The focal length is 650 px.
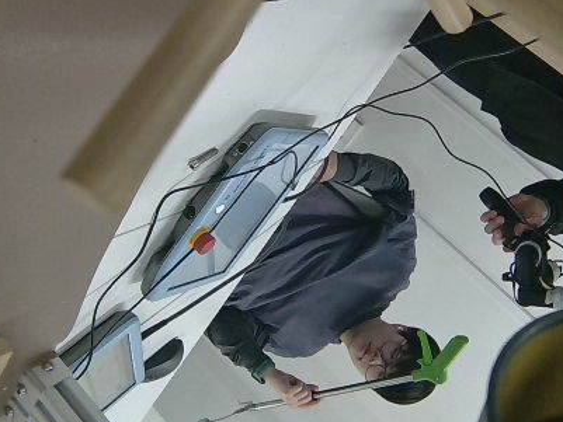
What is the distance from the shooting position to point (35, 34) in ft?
0.906

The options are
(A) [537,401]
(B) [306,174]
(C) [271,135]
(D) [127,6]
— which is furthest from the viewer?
(B) [306,174]

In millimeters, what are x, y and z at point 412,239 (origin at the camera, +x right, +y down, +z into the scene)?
(356, 76, 1778)

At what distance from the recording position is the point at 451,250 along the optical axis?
240.4 centimetres

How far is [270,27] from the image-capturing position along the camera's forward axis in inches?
25.68

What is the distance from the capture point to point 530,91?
1183mm

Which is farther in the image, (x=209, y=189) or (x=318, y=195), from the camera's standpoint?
(x=318, y=195)

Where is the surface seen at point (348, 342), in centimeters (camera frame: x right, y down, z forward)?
(18.2, 35.4, 177.8)

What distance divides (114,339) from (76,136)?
59.6 centimetres

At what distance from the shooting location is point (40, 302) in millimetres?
467

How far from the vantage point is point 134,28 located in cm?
32.2

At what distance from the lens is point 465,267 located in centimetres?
239.3

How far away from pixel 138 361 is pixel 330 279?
74.0 centimetres

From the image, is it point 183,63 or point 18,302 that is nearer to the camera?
point 183,63

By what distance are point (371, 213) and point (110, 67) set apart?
1435 mm

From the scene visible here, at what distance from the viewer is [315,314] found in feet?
5.751

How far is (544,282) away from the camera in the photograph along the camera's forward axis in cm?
98.4

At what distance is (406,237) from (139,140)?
1.710m

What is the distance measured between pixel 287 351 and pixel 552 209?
864mm

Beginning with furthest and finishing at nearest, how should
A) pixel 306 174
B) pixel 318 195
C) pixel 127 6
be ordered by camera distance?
pixel 318 195 > pixel 306 174 > pixel 127 6

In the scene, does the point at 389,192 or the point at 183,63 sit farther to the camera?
the point at 389,192

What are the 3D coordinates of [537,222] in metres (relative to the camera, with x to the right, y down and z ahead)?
(0.462, 0.020, 1.174)

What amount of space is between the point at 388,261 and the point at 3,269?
4.637 feet
